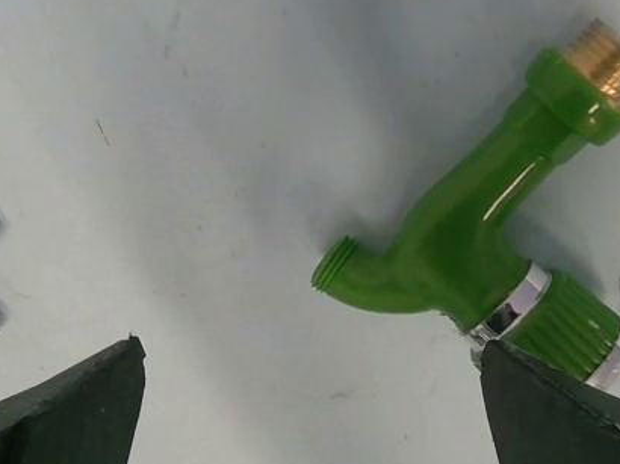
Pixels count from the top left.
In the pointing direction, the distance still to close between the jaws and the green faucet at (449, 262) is 3.0 cm.
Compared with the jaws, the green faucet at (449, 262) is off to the right.
